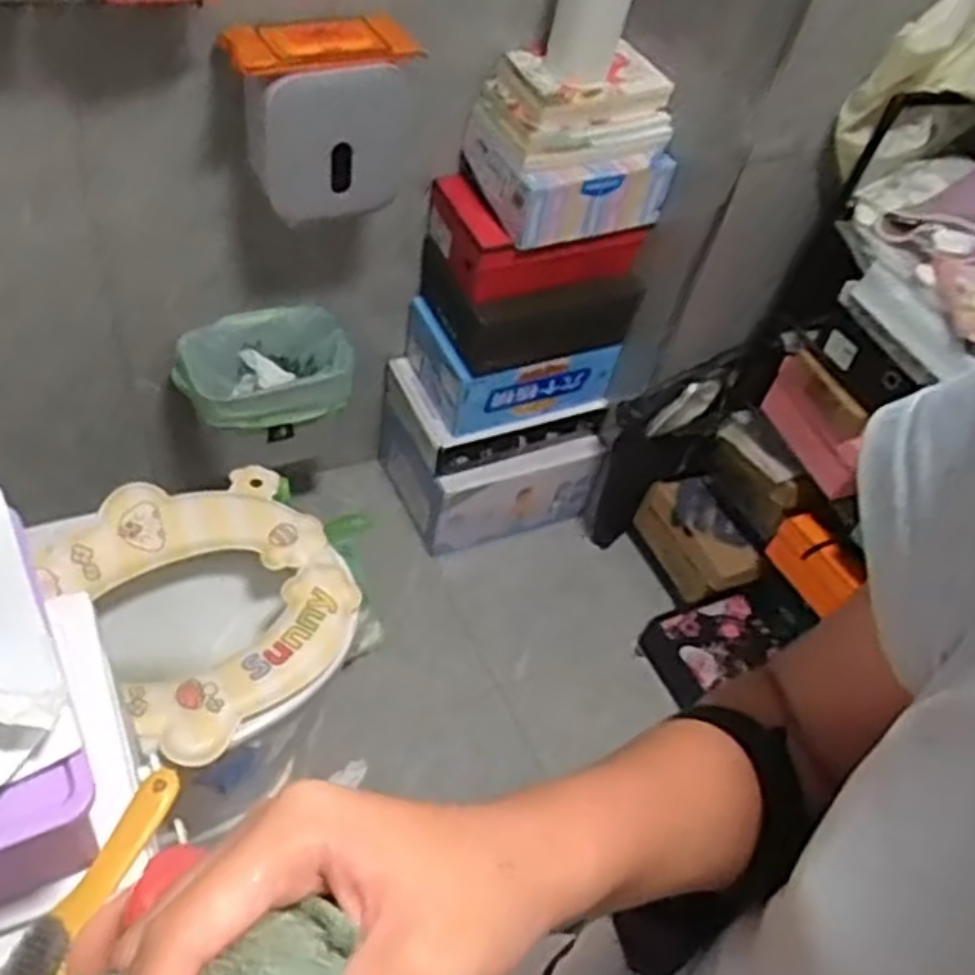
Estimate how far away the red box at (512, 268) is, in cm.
142.3
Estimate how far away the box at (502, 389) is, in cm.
161.6
